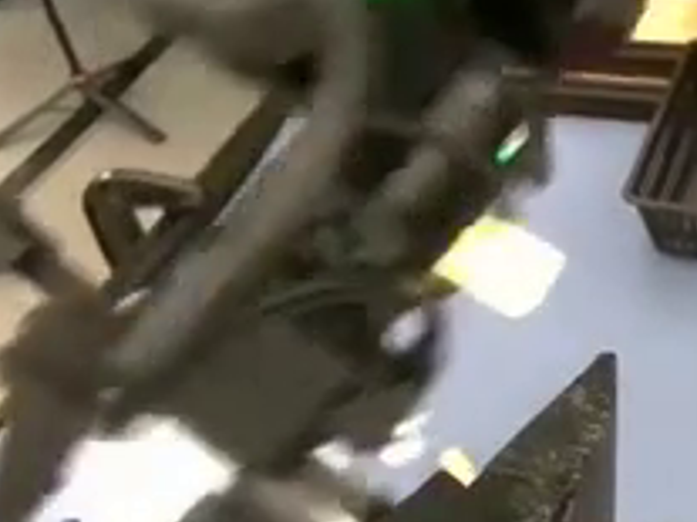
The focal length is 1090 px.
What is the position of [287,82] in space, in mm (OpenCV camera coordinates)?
(-14, -45, 281)

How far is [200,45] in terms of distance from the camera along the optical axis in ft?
0.873

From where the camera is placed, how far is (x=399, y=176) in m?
0.305

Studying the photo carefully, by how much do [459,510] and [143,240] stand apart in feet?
2.104

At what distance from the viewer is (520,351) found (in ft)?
1.874

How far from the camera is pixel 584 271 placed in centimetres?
60.5

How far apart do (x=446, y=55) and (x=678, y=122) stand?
37.4 centimetres

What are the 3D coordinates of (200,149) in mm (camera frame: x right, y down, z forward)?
(-295, -236, 2397)

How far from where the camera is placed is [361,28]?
266mm

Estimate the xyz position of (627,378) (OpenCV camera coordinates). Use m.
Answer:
(0.141, 0.060, 0.541)

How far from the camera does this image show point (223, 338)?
0.957 feet

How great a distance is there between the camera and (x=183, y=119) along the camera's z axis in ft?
8.204

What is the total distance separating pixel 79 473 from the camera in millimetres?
579

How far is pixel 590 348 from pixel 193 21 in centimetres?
35.5

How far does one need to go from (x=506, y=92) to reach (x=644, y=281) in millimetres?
300

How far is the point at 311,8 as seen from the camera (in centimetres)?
25.8
